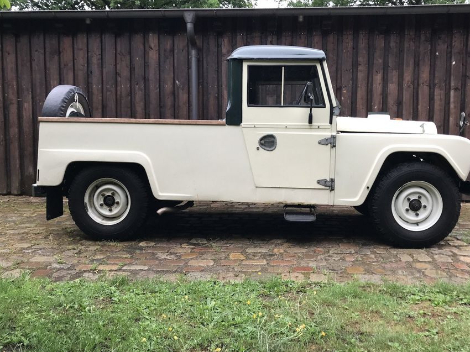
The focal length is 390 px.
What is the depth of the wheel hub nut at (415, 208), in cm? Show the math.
Opposite edges: (416, 198), (416, 215)
Actual span ≈ 19.2 cm
Span in pixels = 215 - 198 = 17 px
Distance = focal length · actual span / span in pixels = 390 · 19.2 / 17 = 440.5 cm
